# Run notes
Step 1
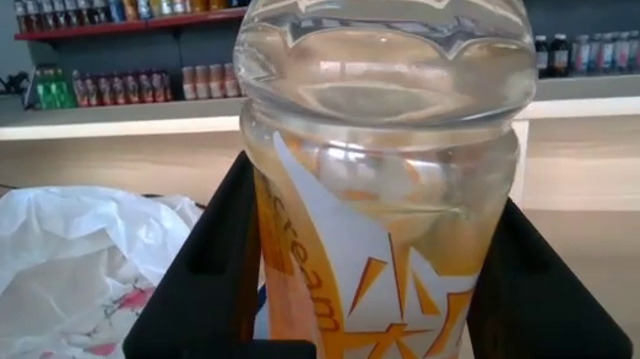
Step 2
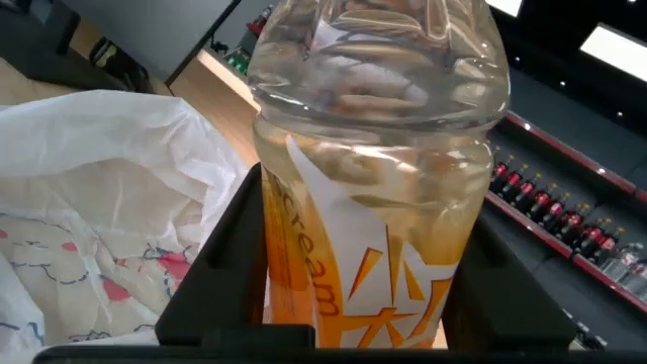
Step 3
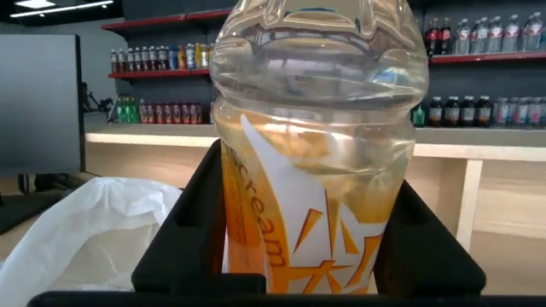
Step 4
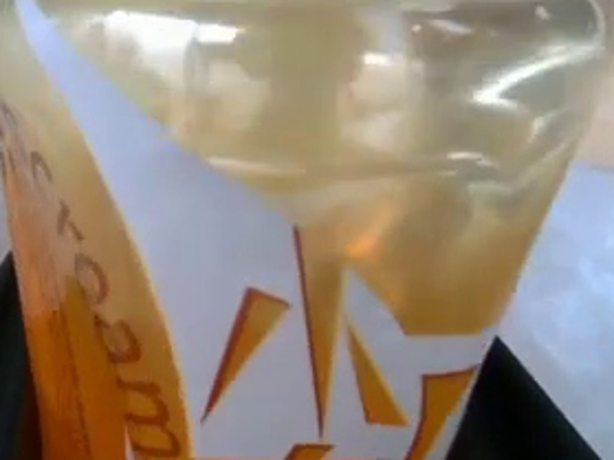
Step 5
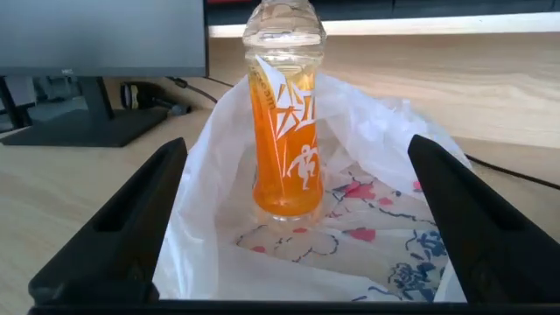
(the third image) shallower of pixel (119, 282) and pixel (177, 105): pixel (119, 282)
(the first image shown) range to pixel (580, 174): 49.6 cm
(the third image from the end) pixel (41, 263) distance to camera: 36.3 cm
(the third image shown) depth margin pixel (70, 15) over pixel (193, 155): 172.5 cm
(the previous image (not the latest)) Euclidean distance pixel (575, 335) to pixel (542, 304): 1.3 cm
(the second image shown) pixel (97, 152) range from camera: 35.1 cm
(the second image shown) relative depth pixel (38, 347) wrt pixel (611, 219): -133.1 cm
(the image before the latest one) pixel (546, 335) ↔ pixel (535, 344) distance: 0.4 cm
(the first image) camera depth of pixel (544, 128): 49.0 cm
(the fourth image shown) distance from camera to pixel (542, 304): 20.7 cm
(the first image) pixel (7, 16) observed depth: 204.2 cm
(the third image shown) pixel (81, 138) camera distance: 58.1 cm
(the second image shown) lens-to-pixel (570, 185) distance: 164.0 cm
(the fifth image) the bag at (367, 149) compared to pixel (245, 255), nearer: pixel (245, 255)
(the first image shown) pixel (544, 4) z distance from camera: 170.2 cm
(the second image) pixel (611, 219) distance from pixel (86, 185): 200.6 cm
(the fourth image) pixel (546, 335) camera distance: 20.9 cm
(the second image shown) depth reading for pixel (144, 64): 52.4 cm
